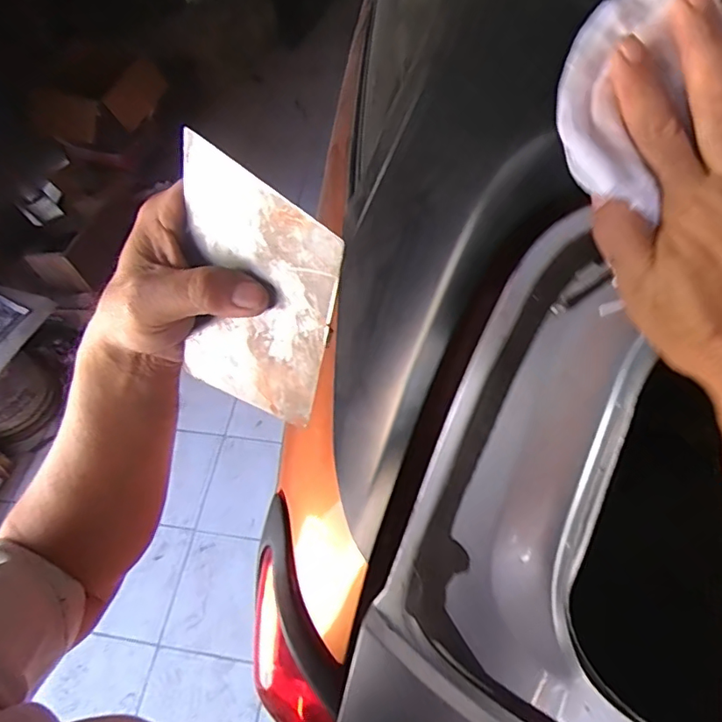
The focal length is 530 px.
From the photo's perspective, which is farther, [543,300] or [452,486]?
[452,486]

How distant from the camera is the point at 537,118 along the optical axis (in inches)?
12.67

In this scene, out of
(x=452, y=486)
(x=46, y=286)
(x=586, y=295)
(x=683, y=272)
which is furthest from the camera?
(x=46, y=286)

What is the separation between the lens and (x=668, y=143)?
0.256m

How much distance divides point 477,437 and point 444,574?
105 millimetres

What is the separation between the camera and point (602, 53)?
27.6 centimetres

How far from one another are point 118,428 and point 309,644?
0.319 m

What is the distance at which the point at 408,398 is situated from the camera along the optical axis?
1.351 ft

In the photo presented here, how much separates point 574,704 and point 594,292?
0.274 meters

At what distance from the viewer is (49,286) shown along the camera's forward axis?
1.733 m

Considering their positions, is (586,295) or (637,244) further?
(586,295)

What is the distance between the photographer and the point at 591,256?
31.0cm

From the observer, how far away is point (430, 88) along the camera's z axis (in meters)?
0.472

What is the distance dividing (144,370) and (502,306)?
23.0cm

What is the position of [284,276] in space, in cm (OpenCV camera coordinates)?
(-3.7, -4.1, 25.8)

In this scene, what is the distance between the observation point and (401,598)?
0.403m

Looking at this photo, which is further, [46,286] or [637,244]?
[46,286]

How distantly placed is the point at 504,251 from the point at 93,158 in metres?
1.953

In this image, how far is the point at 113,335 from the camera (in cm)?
29.6

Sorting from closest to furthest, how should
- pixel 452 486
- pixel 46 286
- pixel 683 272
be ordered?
pixel 683 272
pixel 452 486
pixel 46 286

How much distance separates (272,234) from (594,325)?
20.0 cm

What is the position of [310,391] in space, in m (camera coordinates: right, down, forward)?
(-0.027, 0.016, 0.281)

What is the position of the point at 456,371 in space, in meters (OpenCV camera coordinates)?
(0.065, 0.007, 0.363)
